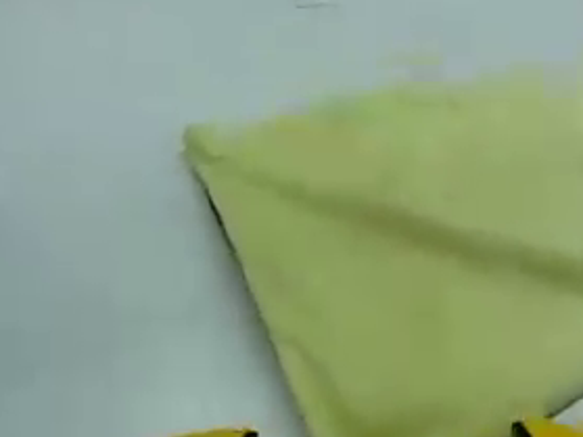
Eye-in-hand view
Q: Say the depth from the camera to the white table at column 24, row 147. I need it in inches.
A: 10.2 in
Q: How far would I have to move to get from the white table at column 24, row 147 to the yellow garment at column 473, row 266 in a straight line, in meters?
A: 0.286 m
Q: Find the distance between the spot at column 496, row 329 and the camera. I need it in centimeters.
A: 17.4 cm
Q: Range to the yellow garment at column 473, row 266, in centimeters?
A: 19.6 cm
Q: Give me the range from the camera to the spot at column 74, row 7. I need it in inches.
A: 16.9 in
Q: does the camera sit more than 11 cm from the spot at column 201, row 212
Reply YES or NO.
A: YES
